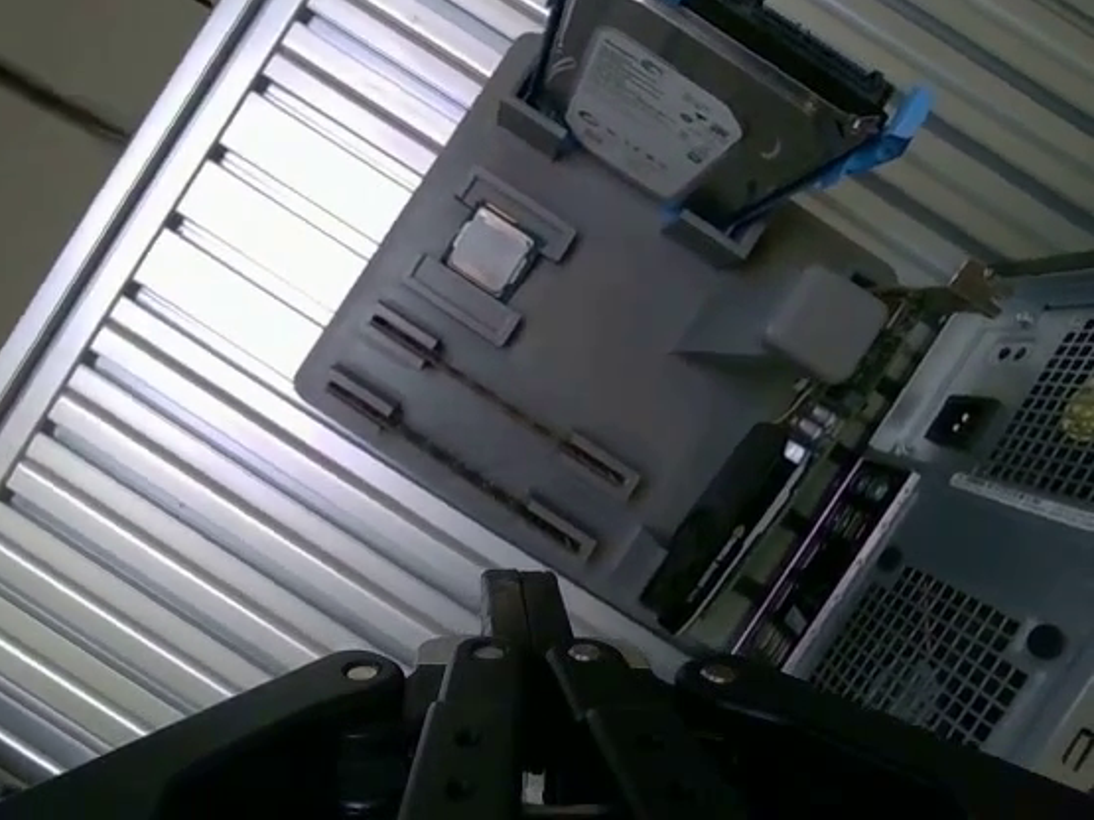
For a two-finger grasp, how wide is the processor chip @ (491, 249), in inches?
1.3 inches
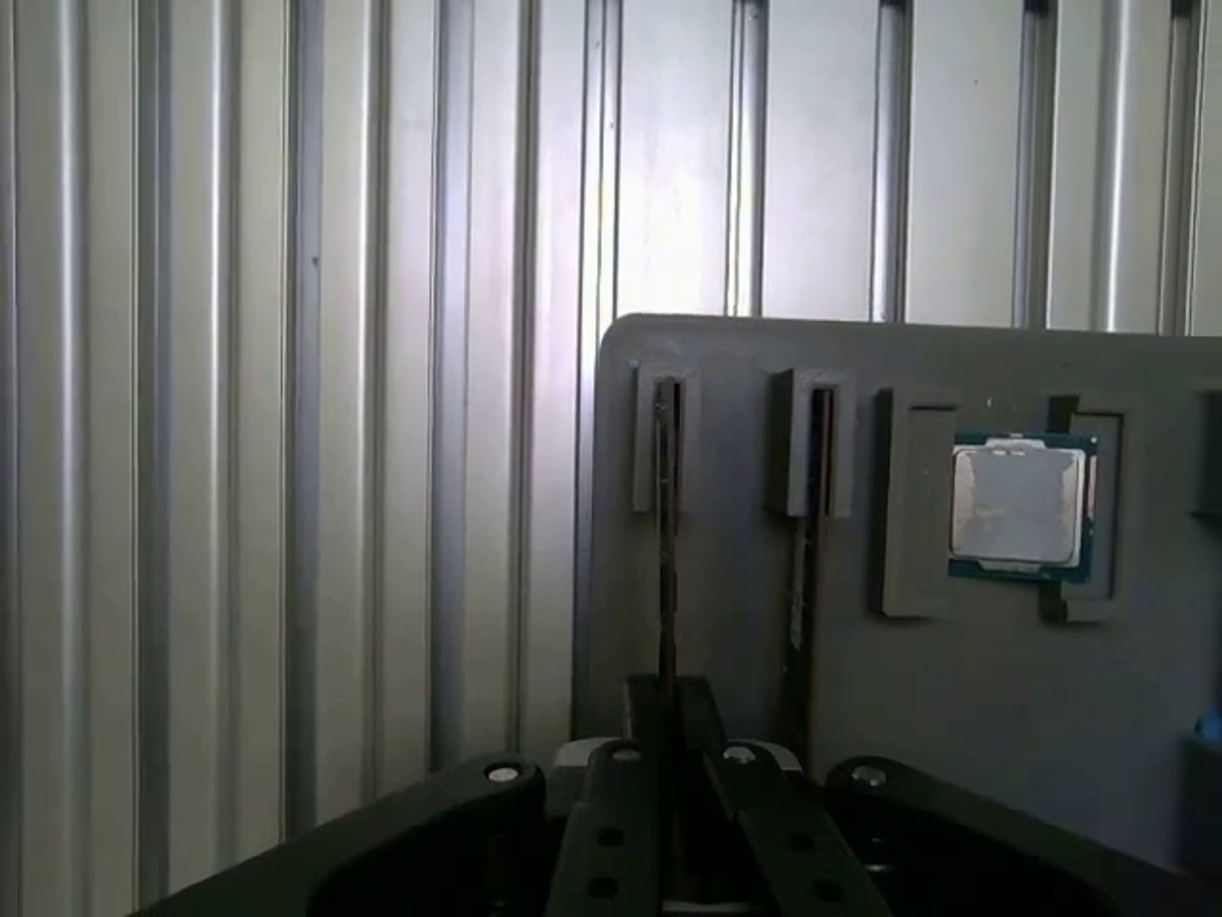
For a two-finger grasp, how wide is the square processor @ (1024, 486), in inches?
1.3 inches
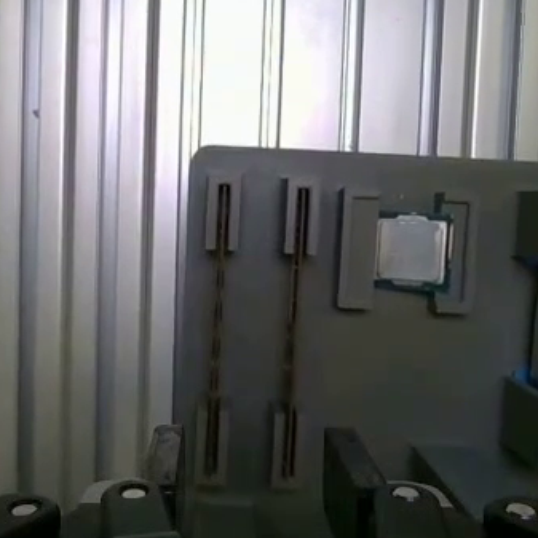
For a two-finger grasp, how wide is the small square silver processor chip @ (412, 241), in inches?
1.3 inches
